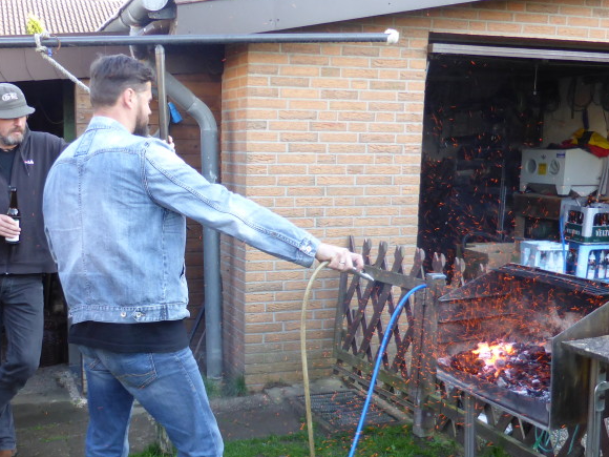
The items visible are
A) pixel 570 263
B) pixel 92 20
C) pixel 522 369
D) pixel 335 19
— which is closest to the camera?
pixel 522 369

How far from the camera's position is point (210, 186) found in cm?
246

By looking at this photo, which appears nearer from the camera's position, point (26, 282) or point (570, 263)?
point (26, 282)

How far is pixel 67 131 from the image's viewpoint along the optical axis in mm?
5940

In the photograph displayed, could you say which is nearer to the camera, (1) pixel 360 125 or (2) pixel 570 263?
(1) pixel 360 125

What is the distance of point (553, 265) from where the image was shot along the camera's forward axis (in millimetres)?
7811

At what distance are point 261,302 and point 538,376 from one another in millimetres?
2313

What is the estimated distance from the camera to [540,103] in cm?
965

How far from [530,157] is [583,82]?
3.12 ft

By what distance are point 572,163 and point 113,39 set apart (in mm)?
6056

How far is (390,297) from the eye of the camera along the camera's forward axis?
4.87 meters

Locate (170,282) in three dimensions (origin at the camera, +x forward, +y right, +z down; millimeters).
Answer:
(2551, -470, 187)

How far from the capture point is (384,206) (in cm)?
566

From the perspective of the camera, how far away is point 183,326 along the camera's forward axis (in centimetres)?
264

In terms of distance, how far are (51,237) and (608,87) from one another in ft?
24.1

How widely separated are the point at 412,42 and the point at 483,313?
2.56 meters

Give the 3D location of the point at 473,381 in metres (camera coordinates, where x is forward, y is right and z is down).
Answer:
(3.14, 0.70, 0.64)

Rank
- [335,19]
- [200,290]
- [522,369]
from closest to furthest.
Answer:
[522,369], [335,19], [200,290]

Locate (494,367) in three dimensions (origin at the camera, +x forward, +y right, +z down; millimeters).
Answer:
(3432, 851, 633)

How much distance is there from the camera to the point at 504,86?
953 centimetres

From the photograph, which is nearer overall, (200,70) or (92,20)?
(200,70)

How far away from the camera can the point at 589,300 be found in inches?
133

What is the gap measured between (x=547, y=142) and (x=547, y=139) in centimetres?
18
